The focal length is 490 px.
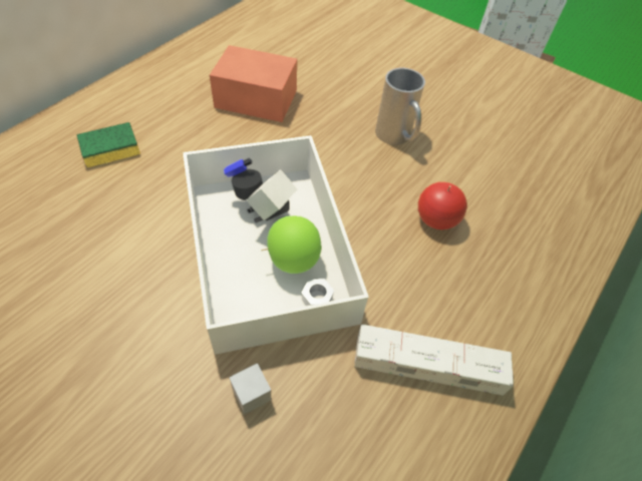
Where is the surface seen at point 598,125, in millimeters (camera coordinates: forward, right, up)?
(958, 535, 221)

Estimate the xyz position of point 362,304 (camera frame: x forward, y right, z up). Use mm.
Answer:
(627, 53, -81)

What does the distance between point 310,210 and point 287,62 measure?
30.3 cm

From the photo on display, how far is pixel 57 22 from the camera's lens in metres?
0.851

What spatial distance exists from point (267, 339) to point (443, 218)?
31.5 centimetres

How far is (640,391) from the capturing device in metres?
0.538

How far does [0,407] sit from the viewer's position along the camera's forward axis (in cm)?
58.1

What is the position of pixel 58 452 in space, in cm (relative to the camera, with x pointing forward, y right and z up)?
(55.6, -29.9, -24.2)

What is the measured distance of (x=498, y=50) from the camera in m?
1.092

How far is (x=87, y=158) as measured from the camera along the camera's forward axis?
80.0 cm

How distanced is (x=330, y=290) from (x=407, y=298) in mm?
115

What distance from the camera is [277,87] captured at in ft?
2.800

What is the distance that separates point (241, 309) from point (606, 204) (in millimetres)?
630

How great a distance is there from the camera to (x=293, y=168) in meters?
0.827

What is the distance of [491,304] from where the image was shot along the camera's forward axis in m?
0.707

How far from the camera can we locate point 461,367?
2.000 feet
